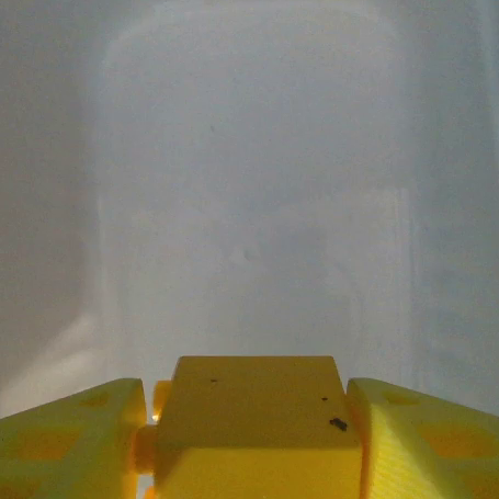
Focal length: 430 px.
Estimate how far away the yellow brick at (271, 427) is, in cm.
7.7
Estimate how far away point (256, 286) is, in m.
0.18
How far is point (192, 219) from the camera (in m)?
0.18
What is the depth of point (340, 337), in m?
0.17
